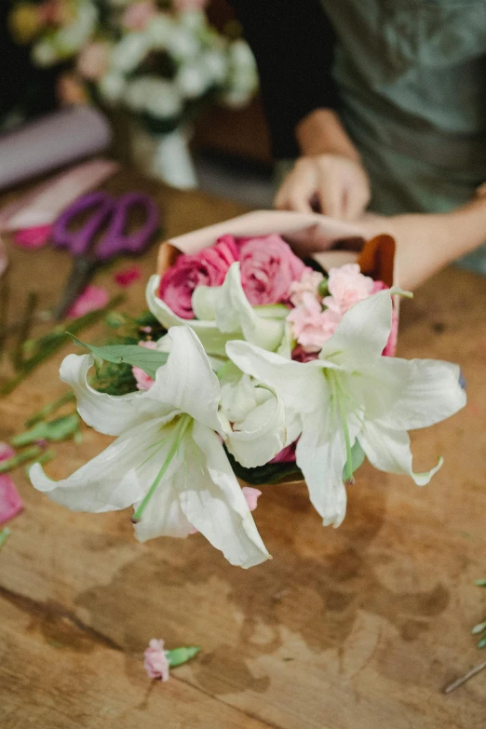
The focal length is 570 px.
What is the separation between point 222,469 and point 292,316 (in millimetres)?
137

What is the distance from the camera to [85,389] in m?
0.38

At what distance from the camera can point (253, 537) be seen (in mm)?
361

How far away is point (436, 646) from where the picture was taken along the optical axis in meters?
0.49

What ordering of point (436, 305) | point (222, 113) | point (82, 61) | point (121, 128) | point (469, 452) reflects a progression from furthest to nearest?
point (222, 113), point (121, 128), point (82, 61), point (436, 305), point (469, 452)

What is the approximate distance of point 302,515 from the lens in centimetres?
58

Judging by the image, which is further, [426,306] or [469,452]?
[426,306]

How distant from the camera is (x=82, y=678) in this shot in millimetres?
494

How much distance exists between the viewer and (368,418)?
43cm

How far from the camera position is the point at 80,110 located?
1101 mm

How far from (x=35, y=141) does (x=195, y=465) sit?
85cm

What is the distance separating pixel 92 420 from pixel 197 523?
10 centimetres

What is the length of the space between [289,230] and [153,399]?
0.28 meters

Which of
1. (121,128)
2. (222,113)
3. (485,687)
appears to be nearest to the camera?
(485,687)

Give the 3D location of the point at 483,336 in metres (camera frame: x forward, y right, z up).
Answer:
(0.71, 0.30, 0.04)

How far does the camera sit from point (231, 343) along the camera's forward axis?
37 cm

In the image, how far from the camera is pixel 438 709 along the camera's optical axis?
0.46 metres

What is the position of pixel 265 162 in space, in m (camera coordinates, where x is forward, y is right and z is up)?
(2.11, 0.08, 0.75)

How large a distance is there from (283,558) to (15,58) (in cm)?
147

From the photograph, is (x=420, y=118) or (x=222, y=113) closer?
(x=420, y=118)

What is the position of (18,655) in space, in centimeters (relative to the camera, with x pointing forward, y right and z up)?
(51, -20, -26)

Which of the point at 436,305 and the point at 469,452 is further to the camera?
the point at 436,305

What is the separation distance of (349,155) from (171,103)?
1.73ft
